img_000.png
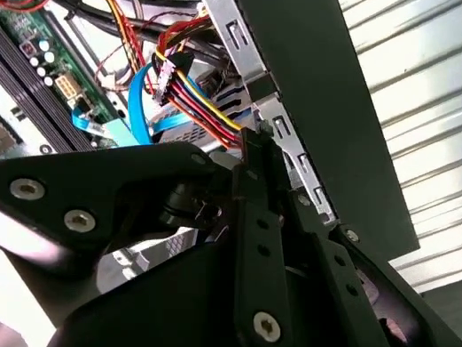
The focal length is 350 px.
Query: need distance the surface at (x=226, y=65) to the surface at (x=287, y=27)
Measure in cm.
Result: Looks like 11.4cm.
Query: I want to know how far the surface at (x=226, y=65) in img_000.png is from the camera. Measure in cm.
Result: Close to 25.3cm.
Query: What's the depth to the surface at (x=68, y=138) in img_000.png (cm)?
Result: It's about 33.5cm away.
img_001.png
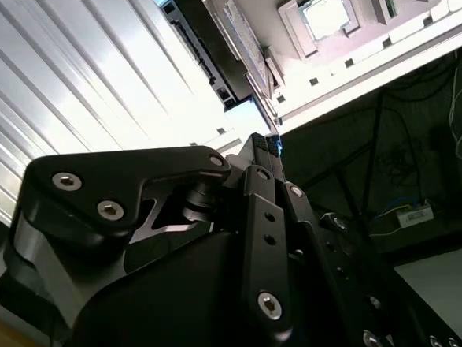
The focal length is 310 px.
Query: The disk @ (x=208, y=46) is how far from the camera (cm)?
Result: The camera is 17.6cm from the disk @ (x=208, y=46).
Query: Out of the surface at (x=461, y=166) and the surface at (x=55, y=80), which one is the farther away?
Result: That's the surface at (x=461, y=166).
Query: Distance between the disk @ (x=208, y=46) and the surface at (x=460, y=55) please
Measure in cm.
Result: Estimated: 129.5cm.
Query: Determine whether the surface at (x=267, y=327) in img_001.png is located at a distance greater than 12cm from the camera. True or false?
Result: false
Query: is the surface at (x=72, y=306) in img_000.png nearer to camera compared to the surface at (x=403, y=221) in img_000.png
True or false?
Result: true
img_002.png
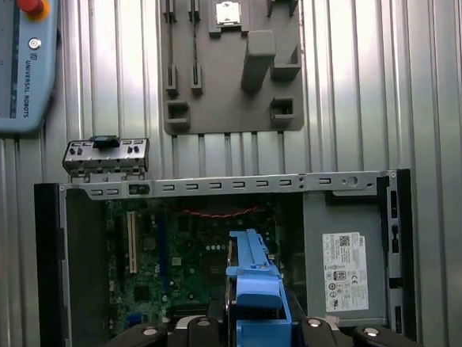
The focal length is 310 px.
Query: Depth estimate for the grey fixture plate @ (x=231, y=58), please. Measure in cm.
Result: I'd estimate 47.0cm.
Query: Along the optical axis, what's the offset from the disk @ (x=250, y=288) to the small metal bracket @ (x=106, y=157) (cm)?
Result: Looks like 21.6cm.
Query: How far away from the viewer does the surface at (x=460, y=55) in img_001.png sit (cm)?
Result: It's about 110.0cm away.
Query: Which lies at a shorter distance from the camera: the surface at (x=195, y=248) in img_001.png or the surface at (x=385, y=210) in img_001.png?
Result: The nearer one is the surface at (x=195, y=248) in img_001.png.
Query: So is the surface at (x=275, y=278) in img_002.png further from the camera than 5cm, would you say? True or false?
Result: true
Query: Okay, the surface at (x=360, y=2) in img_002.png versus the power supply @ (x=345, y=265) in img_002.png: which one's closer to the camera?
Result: The nearer one is the power supply @ (x=345, y=265) in img_002.png.
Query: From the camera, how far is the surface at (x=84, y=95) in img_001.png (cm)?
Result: Its depth is about 36.1cm.
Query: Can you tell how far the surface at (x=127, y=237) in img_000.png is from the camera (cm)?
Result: Roughly 10.5cm.
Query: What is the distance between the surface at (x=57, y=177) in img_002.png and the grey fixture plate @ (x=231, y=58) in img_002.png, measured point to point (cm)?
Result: It comes to 31.8cm.
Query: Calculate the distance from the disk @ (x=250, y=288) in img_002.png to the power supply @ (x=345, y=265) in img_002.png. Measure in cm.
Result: They're about 22.2cm apart.
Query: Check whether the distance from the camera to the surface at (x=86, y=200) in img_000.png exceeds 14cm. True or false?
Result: false
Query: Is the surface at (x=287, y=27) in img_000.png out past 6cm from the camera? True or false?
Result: true
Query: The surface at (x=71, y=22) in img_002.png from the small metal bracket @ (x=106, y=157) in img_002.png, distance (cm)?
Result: Roughly 27.8cm in a straight line.
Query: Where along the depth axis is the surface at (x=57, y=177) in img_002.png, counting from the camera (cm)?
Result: It's about 47.1cm away.
